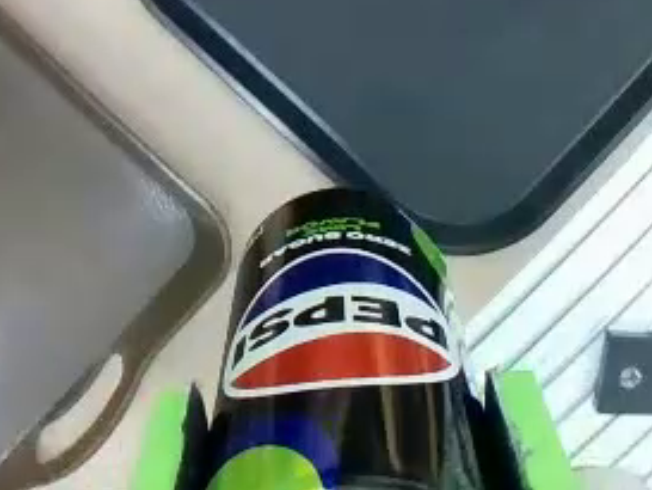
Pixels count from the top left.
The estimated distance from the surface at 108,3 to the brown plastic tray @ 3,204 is 12.1 centimetres.
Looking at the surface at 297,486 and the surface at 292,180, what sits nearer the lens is the surface at 297,486.
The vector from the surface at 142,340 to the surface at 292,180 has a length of 11.7 centimetres.
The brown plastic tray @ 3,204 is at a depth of 44.2 centimetres.
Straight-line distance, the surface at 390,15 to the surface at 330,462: 33.3 centimetres.
